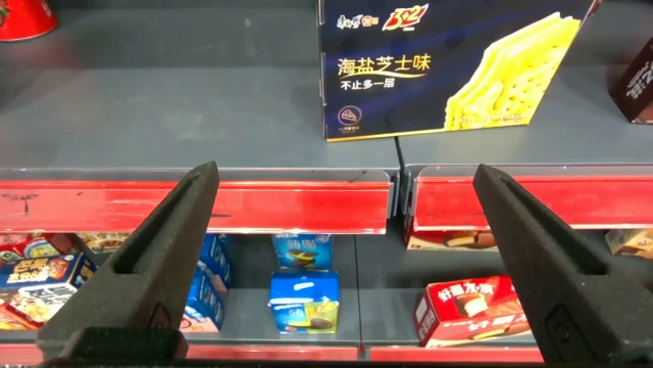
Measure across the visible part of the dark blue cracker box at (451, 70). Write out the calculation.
Real span ≈ 15.9 cm
Edges: (322, 70), (555, 70)
Apparent span = 555 - 322 = 233 px
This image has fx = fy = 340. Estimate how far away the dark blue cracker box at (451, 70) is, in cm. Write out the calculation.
Distance = focal length × real span / apparent span = 340 × 15.9 / 233 = 23.2 cm
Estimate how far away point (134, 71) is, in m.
0.33
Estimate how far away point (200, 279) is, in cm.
46.9
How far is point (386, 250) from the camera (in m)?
0.64
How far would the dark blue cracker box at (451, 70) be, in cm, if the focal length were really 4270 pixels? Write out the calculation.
Distance = focal length × real span / apparent span = 4270 × 15.9 / 233 = 291.4 cm
